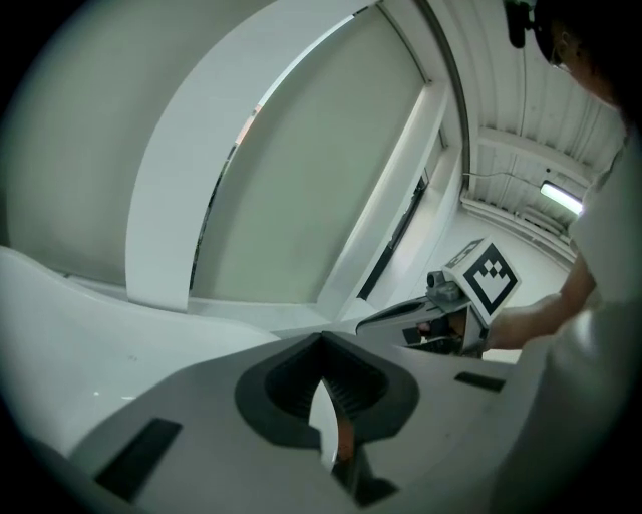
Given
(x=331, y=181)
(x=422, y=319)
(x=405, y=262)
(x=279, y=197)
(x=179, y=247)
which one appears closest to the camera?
(x=422, y=319)

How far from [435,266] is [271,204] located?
289.4 cm

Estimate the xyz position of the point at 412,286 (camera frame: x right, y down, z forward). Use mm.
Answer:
(1361, 437, 2027)

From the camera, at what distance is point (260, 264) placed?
27.56 inches

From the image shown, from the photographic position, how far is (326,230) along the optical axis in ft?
2.77

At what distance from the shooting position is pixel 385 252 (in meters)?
1.63

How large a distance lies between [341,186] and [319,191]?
0.468 feet

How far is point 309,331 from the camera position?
858 mm

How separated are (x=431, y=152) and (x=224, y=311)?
218.8 centimetres

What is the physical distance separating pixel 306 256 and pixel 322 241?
126mm

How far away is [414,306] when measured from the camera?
18.7 centimetres

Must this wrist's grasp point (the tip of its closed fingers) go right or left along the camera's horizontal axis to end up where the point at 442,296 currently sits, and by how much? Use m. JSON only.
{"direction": "right", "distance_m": 0.135}

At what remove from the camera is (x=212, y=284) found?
1.953 ft

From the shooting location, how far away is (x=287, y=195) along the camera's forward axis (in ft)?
2.04

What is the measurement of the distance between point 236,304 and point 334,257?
644 millimetres

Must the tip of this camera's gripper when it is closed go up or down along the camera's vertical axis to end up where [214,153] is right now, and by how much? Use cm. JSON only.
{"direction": "up", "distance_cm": 31.3}

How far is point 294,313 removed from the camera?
0.88 meters

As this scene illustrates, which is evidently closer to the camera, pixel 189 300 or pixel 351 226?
pixel 189 300

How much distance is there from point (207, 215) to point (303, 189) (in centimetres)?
41.3

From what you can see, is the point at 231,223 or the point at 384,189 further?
the point at 384,189

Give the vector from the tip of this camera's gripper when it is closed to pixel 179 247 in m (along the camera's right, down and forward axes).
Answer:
(-0.402, -0.080, 0.222)

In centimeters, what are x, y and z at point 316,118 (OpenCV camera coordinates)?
(-1.8, -59.1, 51.6)

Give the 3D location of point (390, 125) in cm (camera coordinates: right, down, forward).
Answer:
(44.3, -83.2, 73.4)

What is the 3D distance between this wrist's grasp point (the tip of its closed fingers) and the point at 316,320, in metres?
0.88

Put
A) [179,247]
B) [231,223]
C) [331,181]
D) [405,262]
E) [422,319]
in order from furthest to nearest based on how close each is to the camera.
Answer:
[405,262] → [331,181] → [231,223] → [179,247] → [422,319]

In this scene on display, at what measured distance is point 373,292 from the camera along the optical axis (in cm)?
167.0

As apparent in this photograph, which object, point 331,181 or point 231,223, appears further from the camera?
point 331,181
